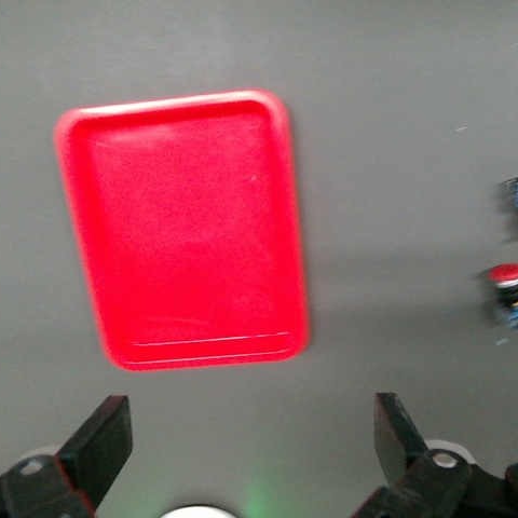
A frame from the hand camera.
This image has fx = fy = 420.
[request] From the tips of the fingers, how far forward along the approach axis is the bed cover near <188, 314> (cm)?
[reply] I can't tell, because I don't see any bed cover.
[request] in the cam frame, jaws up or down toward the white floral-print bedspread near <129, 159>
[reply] This photo doesn't show any white floral-print bedspread.
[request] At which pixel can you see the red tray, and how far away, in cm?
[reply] <187, 228>, 53.1 cm
